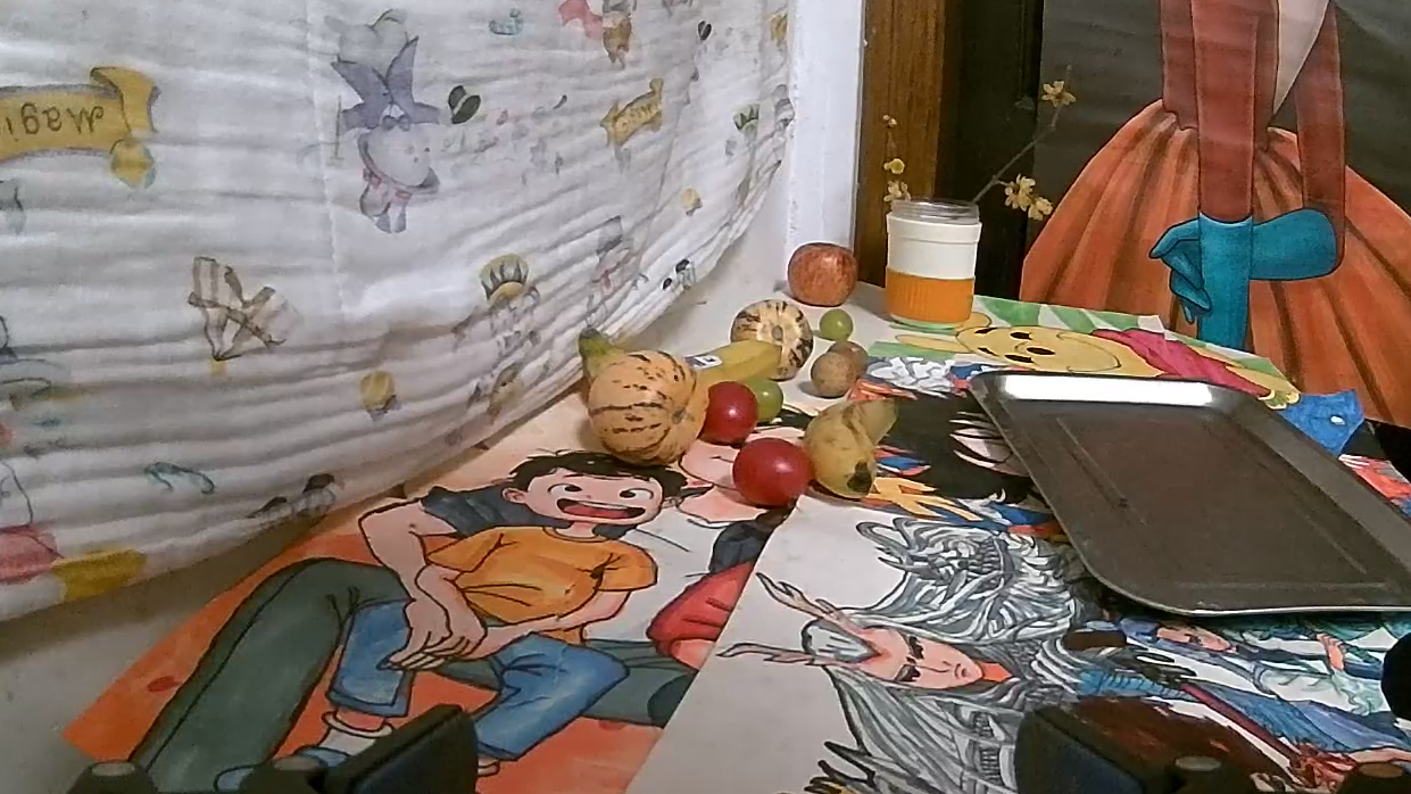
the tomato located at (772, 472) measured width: 3.3 cm
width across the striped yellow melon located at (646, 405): 5.4 cm
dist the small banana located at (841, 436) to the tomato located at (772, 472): 3.3 cm
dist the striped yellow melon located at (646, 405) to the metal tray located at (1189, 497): 27.3 cm
